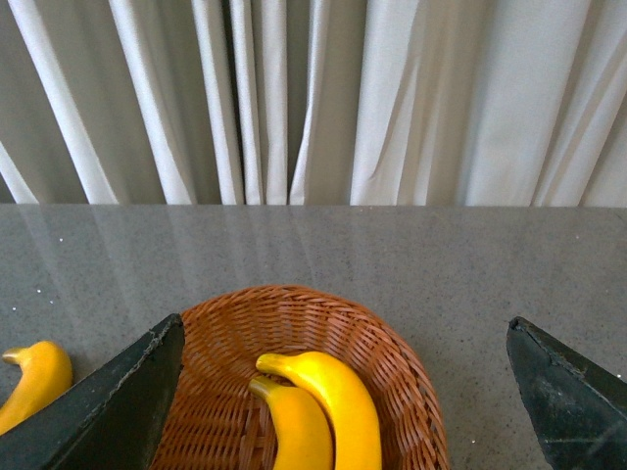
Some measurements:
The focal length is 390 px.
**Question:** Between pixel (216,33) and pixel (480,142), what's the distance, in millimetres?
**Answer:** 399 millimetres

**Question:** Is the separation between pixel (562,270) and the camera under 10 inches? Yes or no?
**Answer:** no

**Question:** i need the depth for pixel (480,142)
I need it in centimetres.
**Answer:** 57.2 centimetres

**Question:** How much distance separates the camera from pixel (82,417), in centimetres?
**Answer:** 6.3 centimetres

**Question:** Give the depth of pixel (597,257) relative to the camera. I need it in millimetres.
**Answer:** 511 millimetres

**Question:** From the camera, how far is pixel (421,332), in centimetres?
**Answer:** 40.9 centimetres

